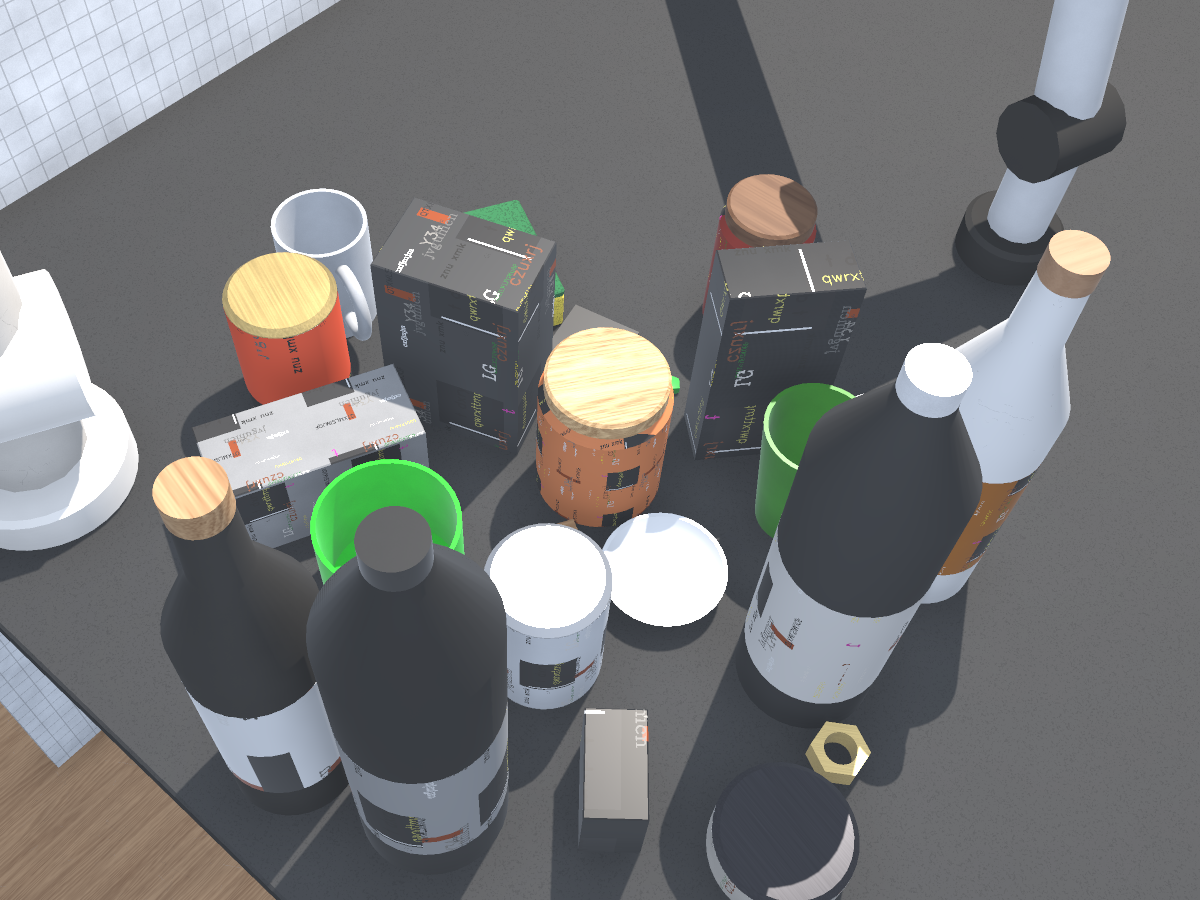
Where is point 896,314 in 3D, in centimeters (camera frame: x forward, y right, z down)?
(97.9, 23.3, -10.7)

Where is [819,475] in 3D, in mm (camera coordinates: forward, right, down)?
(601, 106, 12)

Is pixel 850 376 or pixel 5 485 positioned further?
pixel 850 376

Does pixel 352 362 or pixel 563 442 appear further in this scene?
pixel 352 362

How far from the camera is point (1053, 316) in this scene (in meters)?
0.627

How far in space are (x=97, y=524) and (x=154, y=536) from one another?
0.123 feet

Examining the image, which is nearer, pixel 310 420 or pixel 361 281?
pixel 310 420

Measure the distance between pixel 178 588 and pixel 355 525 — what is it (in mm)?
261

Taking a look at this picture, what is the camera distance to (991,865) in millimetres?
740

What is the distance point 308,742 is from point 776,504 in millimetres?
336

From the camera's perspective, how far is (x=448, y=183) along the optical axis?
3.384ft

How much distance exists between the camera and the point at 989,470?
702 millimetres

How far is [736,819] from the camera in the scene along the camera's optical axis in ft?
2.333

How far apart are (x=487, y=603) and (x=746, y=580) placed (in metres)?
0.331

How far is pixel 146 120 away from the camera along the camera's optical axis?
1053mm

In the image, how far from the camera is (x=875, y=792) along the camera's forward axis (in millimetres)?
761

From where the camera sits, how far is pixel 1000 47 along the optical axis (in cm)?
117.4
